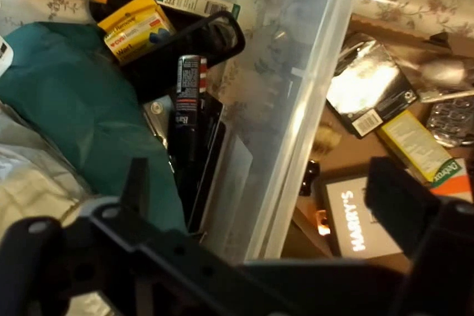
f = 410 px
- Can you estimate how wide the yellow box at pixel (135, 27) actually is? Report lengths in millimetres.
- Roughly 60 mm.
- Which would the camera see as farther away: the green bag at pixel (71, 102) or the yellow box at pixel (135, 27)?
- The yellow box.
- longest dimension the yellow box at pixel (135, 27)
Report lengths in millimetres.
- Roughly 85 mm.
